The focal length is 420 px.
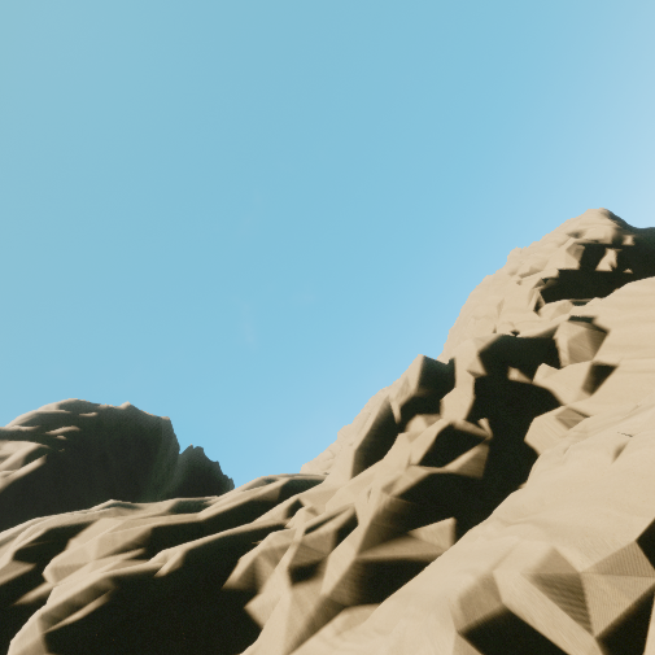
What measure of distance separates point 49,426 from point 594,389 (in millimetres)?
46140

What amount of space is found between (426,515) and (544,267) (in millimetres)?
15197

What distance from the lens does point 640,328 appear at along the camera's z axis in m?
10.9

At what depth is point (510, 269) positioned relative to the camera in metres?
21.9

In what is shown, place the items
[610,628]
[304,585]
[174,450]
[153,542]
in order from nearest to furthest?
1. [610,628]
2. [304,585]
3. [153,542]
4. [174,450]

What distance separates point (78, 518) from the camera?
14.0m

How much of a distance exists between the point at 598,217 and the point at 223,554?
24.7 m

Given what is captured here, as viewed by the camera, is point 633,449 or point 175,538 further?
point 175,538

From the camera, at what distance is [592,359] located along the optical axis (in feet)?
37.5

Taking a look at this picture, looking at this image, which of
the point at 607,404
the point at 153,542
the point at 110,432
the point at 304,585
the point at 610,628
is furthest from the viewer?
the point at 110,432

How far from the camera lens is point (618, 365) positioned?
35.0 ft

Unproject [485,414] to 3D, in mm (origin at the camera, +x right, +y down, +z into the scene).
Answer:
(4604, 2514, 11747)

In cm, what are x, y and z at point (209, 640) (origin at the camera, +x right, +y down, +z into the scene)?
(-249, 671, 923)

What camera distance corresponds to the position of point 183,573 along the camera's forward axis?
409 inches

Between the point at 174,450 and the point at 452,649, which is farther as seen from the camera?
the point at 174,450

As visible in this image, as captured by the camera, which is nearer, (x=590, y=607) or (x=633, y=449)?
(x=590, y=607)

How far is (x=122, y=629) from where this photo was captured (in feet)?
31.4

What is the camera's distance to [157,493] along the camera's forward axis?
161 feet

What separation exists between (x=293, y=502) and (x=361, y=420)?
10.5 ft

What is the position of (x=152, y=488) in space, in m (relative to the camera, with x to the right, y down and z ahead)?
(-19.04, 17.71, 47.38)

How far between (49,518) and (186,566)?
6.85 metres

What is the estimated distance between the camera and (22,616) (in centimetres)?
1147

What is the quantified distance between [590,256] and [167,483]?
5091 cm
